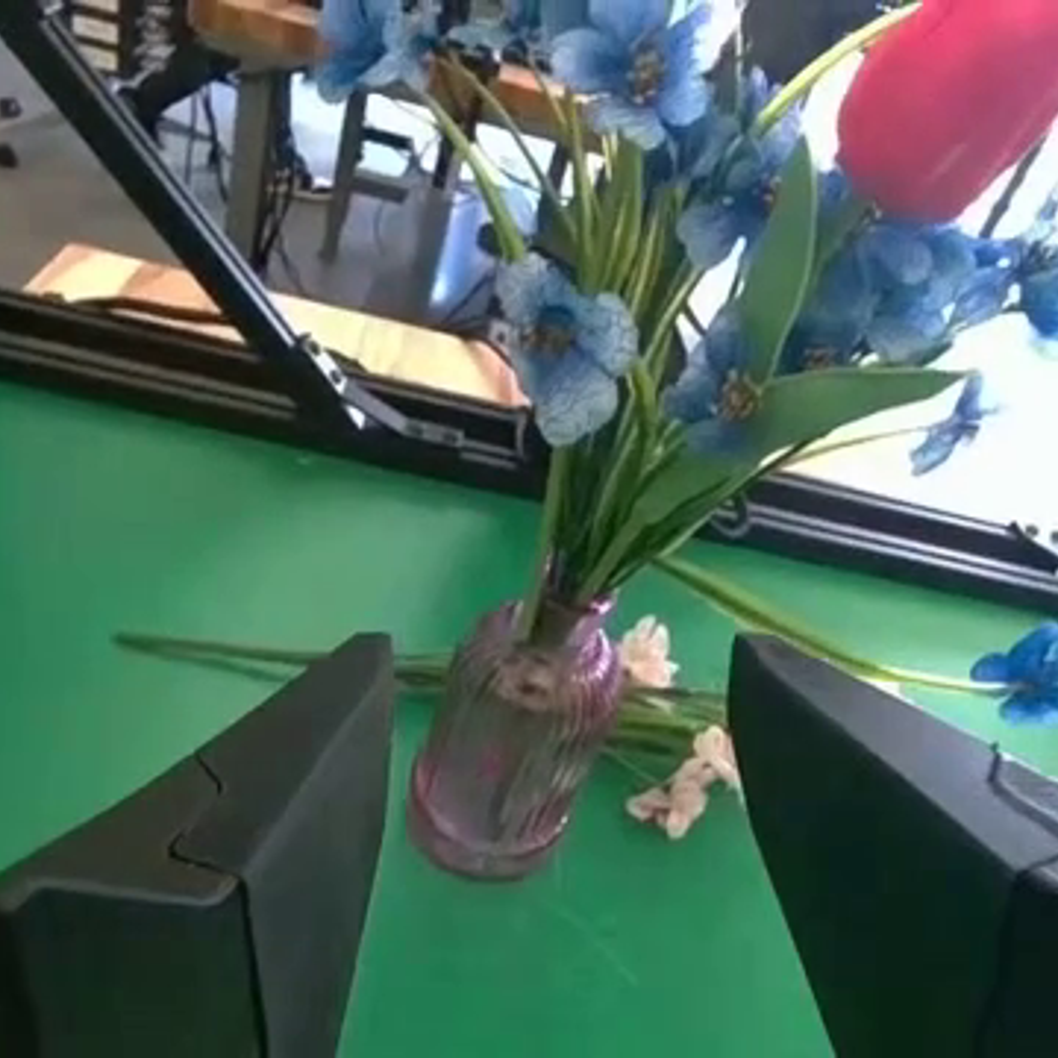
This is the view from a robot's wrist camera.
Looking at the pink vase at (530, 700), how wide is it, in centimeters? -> 5.7 centimetres
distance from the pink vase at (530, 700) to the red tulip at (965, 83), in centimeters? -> 21.7 centimetres
